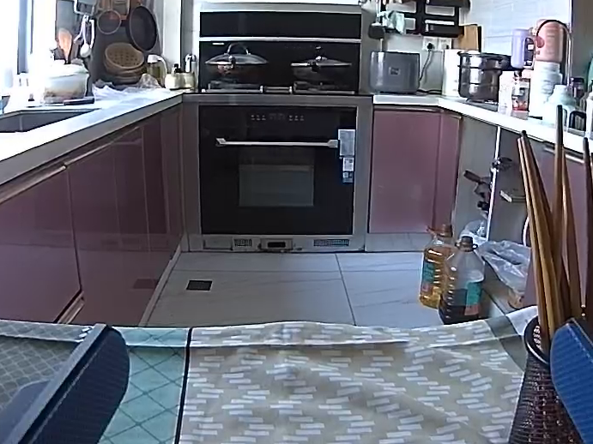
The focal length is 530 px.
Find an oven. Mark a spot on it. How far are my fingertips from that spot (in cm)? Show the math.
Where the fingertips would meet: pixel (338, 316), depth: about 13.1 cm
Oven: pixel (281, 172), depth: about 259.0 cm
Ahead = object depth - fingertip depth = 259.0 - 13.1 = 245.9 cm
Right of the fingertips: about -28.3 cm
Down from the fingertips: about -6.3 cm
Straight-line distance = sqrt(ahead^2 + right^2 + down^2) = sqrt(245.9^2 + (-28.3)^2 + (-6.3)^2) = 247.6 cm
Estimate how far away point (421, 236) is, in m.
2.753
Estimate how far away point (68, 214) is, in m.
1.102
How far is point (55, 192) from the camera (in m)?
1.032
